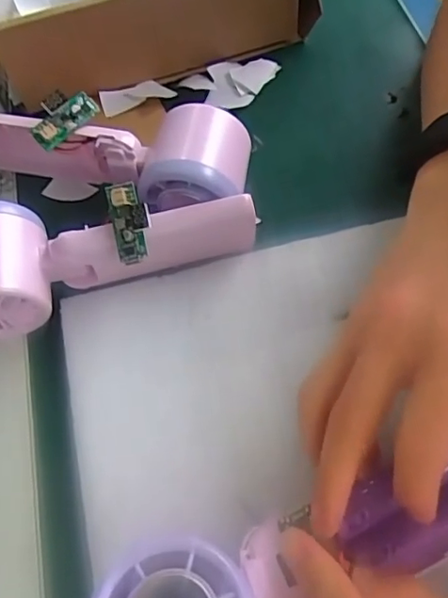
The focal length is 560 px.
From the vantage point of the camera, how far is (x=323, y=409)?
0.22m

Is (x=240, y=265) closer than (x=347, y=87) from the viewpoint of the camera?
Yes

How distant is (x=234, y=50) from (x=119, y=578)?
0.34 m

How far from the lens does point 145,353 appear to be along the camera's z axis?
29.7 centimetres

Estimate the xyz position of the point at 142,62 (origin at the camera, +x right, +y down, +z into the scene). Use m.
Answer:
(-0.054, -0.158, 0.374)

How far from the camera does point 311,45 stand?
1.328 ft

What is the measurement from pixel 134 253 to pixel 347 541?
0.527 ft

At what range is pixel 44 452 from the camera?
0.942ft

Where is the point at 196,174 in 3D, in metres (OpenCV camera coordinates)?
(-0.014, -0.064, 0.290)

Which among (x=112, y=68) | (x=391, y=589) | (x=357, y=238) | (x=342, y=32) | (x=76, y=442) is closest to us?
(x=391, y=589)

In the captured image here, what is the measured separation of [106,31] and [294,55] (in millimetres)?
136

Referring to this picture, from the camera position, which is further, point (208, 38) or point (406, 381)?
point (208, 38)

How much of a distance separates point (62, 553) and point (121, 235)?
14.7 centimetres

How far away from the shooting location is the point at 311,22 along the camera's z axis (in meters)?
0.39

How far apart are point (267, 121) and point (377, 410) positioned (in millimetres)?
233

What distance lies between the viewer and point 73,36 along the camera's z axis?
0.34 metres

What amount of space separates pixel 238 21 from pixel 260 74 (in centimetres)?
3.8

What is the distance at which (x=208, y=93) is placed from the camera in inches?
14.77

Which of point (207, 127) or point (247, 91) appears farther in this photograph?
point (247, 91)

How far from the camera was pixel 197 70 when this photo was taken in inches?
15.45

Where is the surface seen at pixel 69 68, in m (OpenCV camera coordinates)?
(-0.097, -0.146, 0.357)

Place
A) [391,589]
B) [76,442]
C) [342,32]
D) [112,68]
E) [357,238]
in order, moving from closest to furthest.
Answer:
[391,589] < [76,442] < [357,238] < [112,68] < [342,32]

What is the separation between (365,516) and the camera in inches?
8.83
